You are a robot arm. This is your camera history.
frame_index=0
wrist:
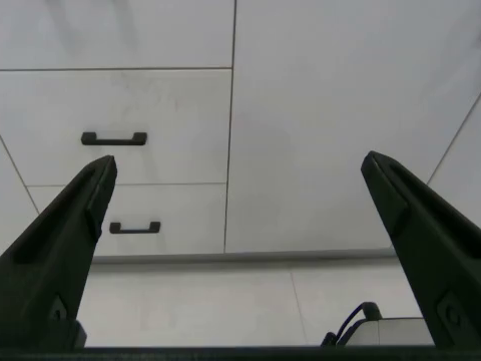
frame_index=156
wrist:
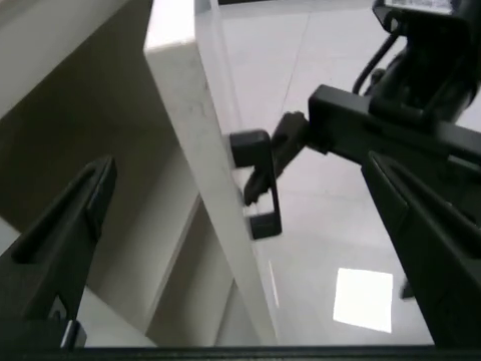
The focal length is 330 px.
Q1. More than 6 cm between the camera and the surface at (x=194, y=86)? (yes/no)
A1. Yes.

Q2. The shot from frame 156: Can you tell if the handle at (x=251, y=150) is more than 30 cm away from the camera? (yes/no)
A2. No.

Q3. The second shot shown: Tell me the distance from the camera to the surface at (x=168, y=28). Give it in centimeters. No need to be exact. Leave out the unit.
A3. 11

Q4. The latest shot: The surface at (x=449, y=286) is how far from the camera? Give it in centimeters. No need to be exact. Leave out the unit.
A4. 8

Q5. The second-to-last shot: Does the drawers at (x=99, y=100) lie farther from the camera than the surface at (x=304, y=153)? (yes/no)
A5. No.

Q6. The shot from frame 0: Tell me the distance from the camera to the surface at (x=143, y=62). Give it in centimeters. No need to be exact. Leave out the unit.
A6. 45

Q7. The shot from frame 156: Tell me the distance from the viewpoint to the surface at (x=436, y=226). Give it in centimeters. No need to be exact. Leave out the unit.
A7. 9

